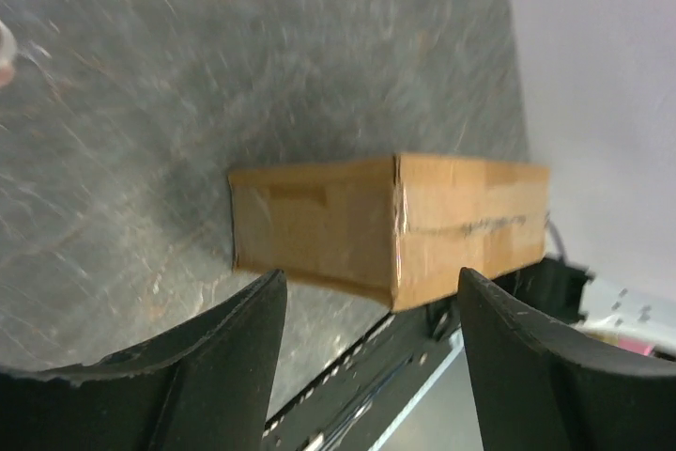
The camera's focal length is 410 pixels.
Width across the box at pixel <374, 225>, please. Answer: 74 millimetres
how big is the box at pixel <374, 225> lengthwise Answer: 239 millimetres
